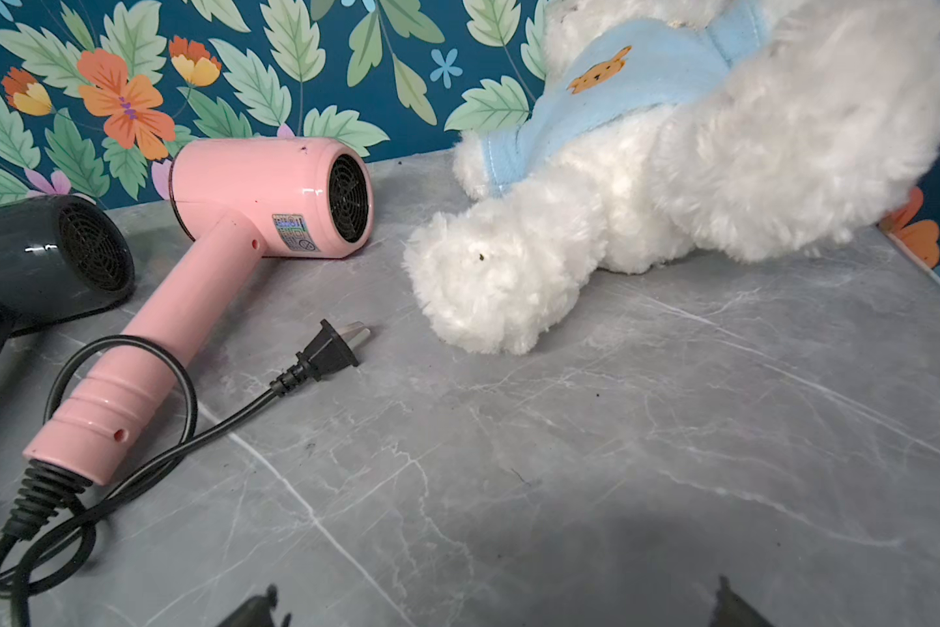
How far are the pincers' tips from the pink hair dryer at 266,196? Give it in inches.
10.4
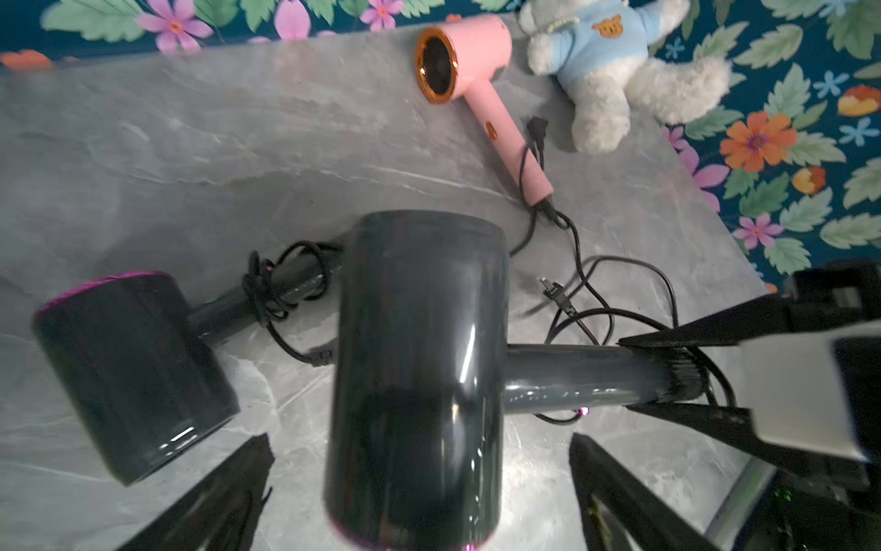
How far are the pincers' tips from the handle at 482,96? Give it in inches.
15.5
